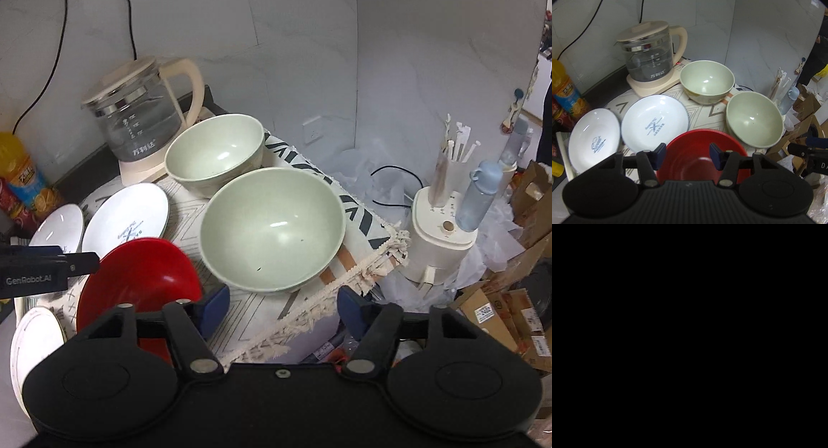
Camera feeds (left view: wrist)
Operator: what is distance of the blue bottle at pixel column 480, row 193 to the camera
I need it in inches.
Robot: Approximately 18.7 in.
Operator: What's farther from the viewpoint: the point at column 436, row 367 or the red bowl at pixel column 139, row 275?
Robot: The red bowl at pixel column 139, row 275 is more distant.
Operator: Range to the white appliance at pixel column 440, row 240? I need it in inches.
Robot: 23.0 in.
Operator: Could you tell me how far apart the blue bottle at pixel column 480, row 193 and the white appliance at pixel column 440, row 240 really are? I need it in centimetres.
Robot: Estimated: 16.3 cm.
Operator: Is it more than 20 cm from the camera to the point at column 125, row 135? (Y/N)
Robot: Y
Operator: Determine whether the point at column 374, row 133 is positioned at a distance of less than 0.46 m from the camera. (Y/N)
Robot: N
